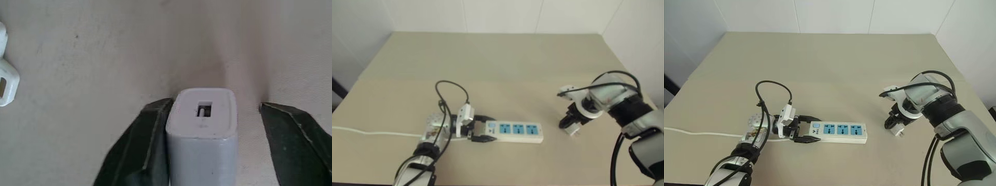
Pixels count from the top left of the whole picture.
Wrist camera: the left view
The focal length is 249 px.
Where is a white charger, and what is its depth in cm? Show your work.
Pixel: (202, 133)
Edge pixels: (169, 156), (236, 156)
Span in the image = 236 - 169 = 67 px
Actual span ~ 2.2 cm
Depth = focal length * actual span / span in the image = 249 * 2.2 / 67 = 8.2 cm
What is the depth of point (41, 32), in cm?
10.3
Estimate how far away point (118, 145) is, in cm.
6.8
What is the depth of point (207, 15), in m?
0.098
